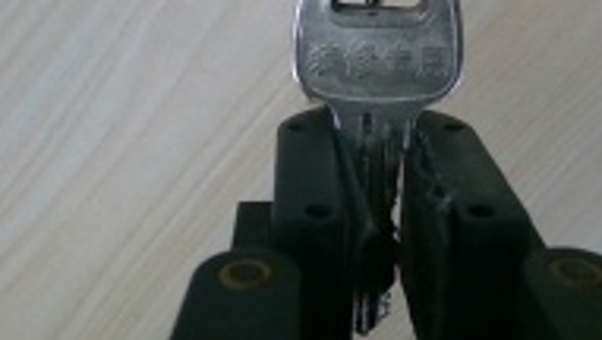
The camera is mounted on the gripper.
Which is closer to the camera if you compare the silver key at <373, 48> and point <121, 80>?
Looks like the silver key at <373, 48>.
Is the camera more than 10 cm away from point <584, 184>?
Yes
